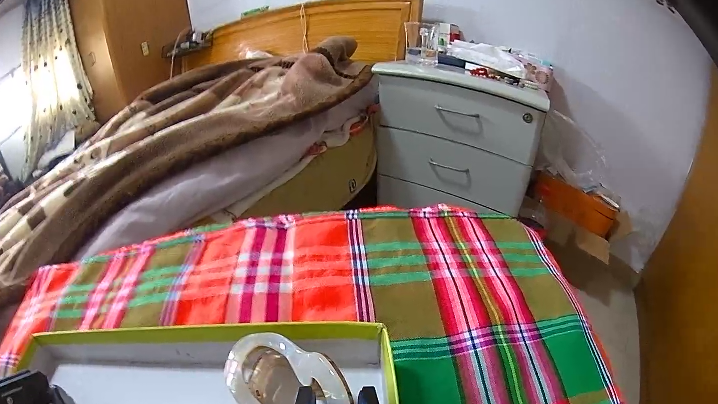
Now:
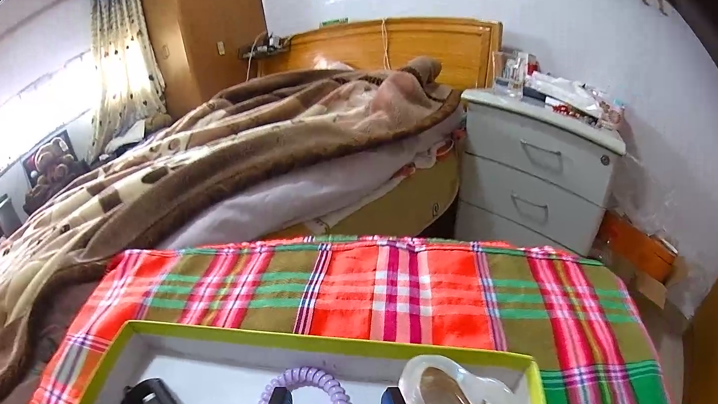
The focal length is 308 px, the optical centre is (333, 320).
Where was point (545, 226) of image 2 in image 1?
[468, 191]
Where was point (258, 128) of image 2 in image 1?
[174, 126]
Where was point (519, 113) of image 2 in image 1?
[433, 79]
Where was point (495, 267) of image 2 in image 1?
[370, 232]
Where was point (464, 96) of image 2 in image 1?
[374, 69]
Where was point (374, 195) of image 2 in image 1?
[282, 178]
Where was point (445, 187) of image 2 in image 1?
[361, 162]
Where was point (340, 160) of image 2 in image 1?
[241, 148]
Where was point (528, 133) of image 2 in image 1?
[442, 98]
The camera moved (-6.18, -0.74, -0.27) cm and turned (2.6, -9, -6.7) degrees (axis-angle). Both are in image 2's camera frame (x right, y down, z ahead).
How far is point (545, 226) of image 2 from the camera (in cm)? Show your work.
In image 1: (468, 191)
Lens distortion: too large to triangulate
Estimated depth ≈ 59.1 cm
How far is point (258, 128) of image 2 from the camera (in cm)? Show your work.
In image 1: (174, 126)
Lens distortion: too large to triangulate
Estimated depth ≈ 74.1 cm
